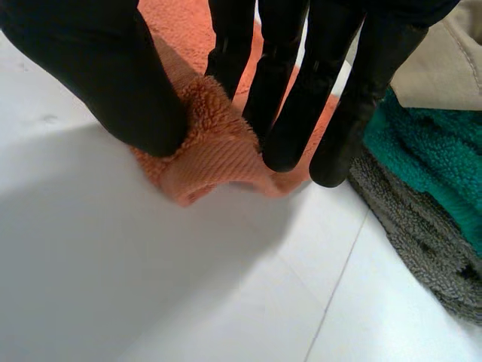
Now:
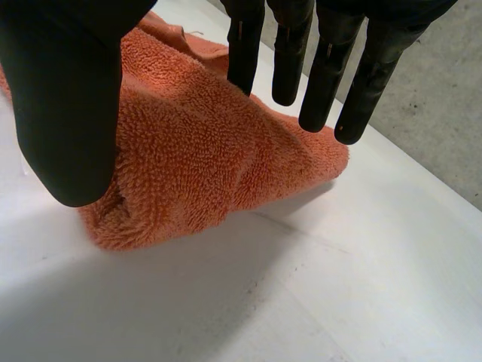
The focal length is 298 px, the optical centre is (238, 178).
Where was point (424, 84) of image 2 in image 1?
out of view
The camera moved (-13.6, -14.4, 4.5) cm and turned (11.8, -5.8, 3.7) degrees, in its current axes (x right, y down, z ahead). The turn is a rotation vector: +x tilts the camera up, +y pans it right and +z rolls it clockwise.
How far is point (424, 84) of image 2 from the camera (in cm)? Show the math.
Match in image 1: out of view, so can't triangulate
Depth by eye: about 55.2 cm
